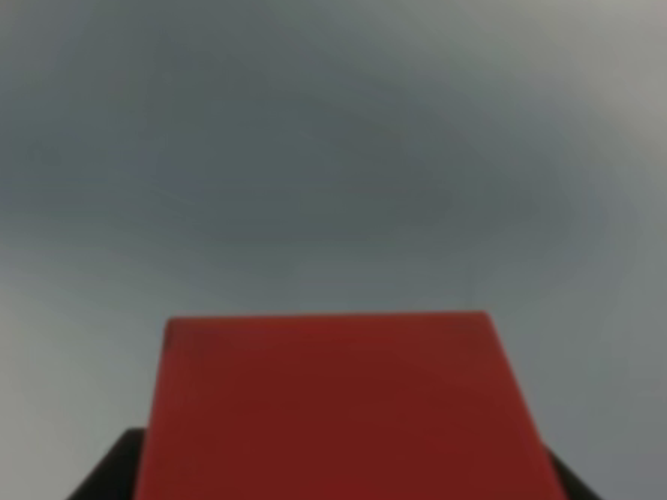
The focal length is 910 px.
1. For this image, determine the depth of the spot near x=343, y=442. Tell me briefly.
9.2 cm from the camera.
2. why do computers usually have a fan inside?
it moves air over the hot parts so they don't overheat.
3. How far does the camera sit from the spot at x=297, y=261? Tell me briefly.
The spot at x=297, y=261 sits about 20.0 cm away.
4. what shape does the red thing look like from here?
a trapezoid, narrower at the top
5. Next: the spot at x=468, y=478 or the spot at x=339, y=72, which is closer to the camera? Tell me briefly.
It looks like the spot at x=468, y=478 is nearer.
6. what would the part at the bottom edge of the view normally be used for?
probably gripping things
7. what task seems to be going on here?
it's not clear, since only a blurry grey background shows beyond the red part in front.
